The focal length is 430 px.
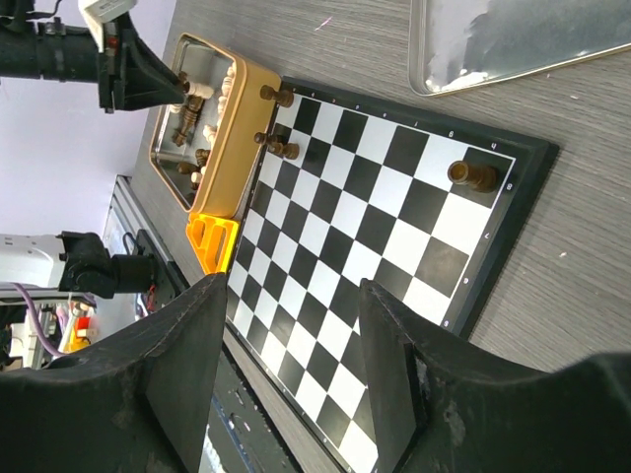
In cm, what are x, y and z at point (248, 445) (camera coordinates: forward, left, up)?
(46.7, 7.4, -23.2)

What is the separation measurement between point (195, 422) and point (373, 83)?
1.073 ft

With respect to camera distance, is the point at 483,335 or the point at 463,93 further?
the point at 463,93

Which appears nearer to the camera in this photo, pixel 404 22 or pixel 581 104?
pixel 581 104

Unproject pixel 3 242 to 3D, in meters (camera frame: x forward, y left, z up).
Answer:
(0.528, 0.402, -0.008)

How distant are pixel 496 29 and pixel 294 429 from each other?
14.80 inches

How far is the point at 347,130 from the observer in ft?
1.20

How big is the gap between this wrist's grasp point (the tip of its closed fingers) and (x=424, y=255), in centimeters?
17.3

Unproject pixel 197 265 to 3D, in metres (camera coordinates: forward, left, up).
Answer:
(0.588, 0.165, -0.041)

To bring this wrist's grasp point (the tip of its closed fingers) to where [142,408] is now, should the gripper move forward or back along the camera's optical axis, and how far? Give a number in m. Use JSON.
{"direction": "back", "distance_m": 0.078}

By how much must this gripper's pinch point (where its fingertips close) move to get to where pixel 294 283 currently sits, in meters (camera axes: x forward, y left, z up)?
(0.253, 0.011, -0.027)

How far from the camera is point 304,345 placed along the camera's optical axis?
38.7 cm

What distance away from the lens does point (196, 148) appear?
23.92 inches

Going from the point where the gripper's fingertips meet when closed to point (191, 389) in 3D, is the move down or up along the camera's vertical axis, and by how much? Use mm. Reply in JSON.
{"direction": "down", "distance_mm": 20}

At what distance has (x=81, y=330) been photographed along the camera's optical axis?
0.95 metres

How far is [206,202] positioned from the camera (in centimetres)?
48.6

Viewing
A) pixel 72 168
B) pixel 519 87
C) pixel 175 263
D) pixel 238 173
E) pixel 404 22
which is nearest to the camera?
pixel 519 87

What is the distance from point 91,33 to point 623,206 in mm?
473

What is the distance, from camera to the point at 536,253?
260 millimetres

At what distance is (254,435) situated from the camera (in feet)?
1.51

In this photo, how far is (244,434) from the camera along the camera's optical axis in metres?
0.47

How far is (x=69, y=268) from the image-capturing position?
0.57m

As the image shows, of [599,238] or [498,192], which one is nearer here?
[599,238]

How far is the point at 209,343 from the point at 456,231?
20.5 cm

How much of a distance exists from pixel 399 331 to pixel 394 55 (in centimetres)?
31.2

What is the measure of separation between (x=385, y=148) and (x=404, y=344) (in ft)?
0.87

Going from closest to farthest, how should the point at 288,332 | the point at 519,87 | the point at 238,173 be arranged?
the point at 519,87
the point at 288,332
the point at 238,173
